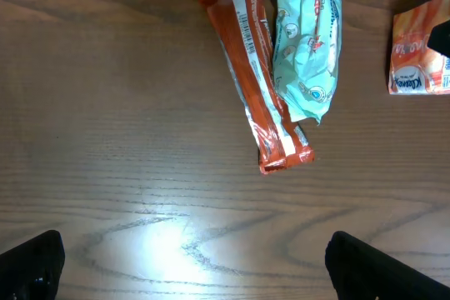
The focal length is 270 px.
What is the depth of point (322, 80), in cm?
21.7
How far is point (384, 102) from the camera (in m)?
0.272
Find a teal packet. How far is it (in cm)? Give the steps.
Location: (309, 17)
Endpoints: (274, 58), (338, 62)
Span in the image = sqrt((338 - 274)^2 + (62 - 58)^2) = 64 px
Real span ≈ 5.2 cm
Depth = focal length * real span / span in the image = 270 * 5.2 / 64 = 21.9 cm
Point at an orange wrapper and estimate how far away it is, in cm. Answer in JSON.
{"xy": [237, 16], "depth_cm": 21.3}
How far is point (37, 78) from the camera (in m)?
0.229
